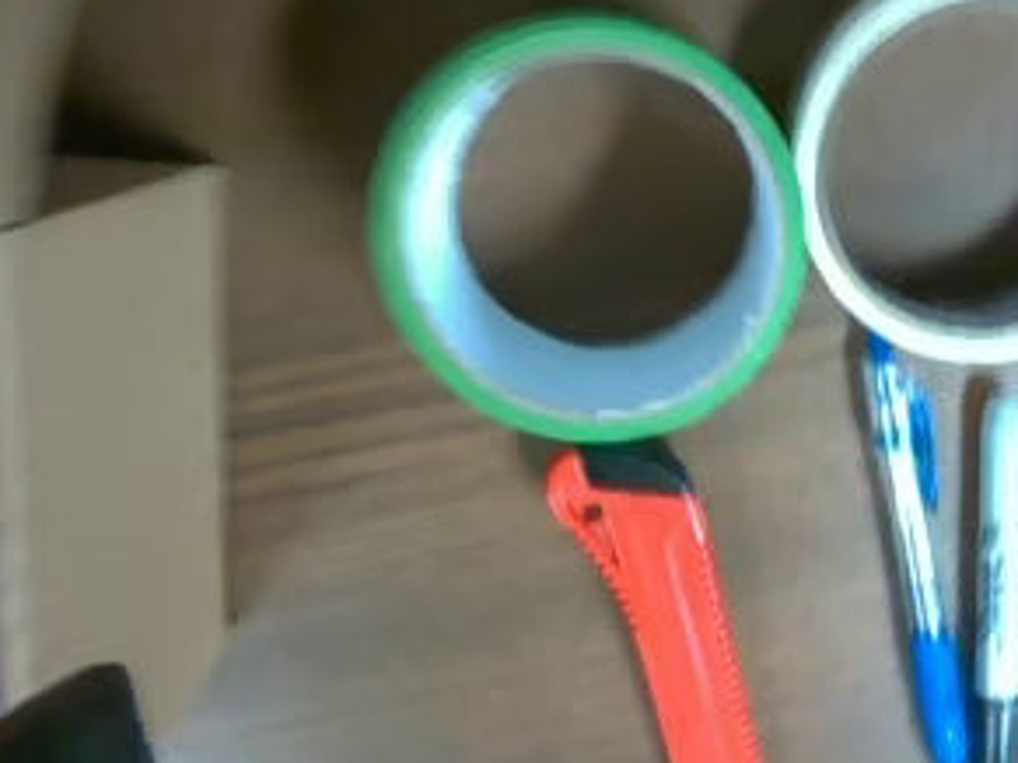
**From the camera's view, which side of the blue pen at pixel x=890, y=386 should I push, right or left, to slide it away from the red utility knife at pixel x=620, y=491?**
left

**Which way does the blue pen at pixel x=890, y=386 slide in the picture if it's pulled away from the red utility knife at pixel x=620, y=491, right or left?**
right

